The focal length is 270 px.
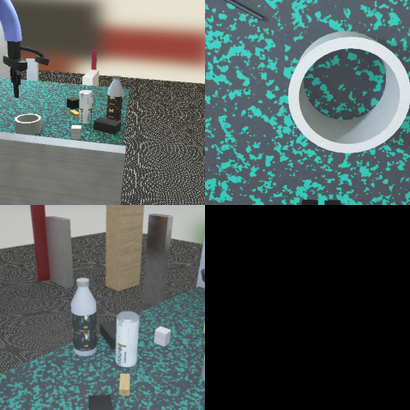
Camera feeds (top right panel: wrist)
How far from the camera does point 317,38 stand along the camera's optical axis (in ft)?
0.77

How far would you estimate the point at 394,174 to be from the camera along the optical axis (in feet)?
0.91

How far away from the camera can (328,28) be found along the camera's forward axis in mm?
232

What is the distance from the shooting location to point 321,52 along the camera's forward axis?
19.2cm

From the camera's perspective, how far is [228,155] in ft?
0.92

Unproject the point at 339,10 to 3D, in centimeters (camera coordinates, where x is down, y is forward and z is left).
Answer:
(-7.9, 22.6, -2.7)

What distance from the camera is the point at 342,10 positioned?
226mm

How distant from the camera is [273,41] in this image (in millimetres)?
239

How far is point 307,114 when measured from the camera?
0.740 feet

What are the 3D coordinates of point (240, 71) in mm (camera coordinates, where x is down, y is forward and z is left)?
(-29, 250, 61)

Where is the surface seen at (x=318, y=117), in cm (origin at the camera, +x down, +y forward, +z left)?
(1.4, 24.5, -1.1)

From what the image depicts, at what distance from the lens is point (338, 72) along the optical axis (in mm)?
245
